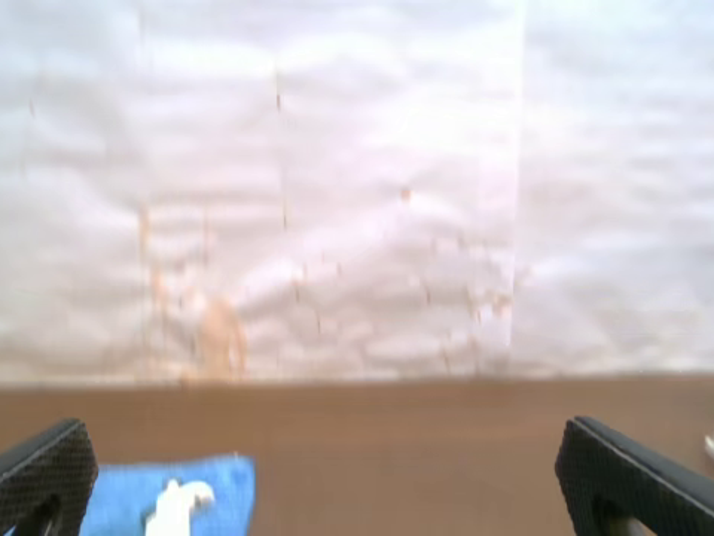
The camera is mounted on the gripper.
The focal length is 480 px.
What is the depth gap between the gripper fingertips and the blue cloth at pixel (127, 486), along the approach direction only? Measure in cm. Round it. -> 22 centimeters
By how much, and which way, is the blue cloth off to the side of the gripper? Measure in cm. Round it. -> Left: 18 centimeters
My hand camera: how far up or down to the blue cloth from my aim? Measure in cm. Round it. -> Down: 30 centimeters
